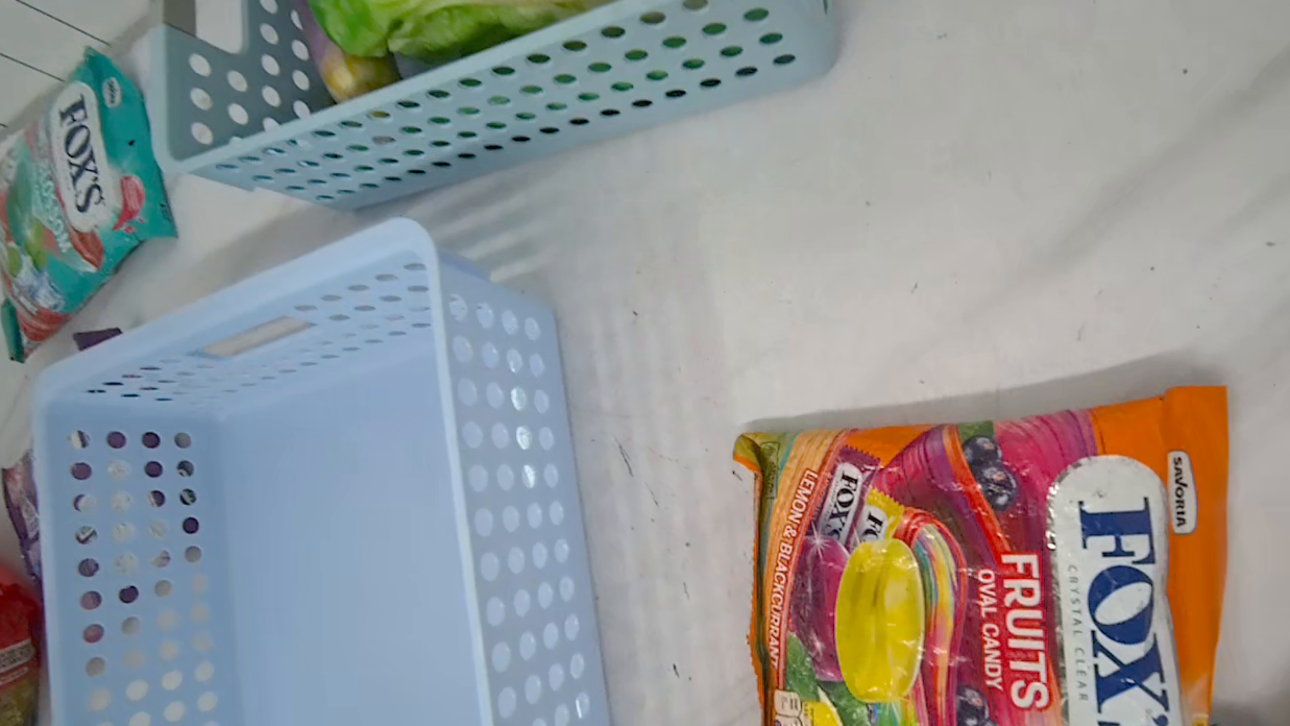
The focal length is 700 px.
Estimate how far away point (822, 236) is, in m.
0.277
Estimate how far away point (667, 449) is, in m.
0.300
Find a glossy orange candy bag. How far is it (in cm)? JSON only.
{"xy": [991, 569], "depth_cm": 23.6}
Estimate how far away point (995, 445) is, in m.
0.236
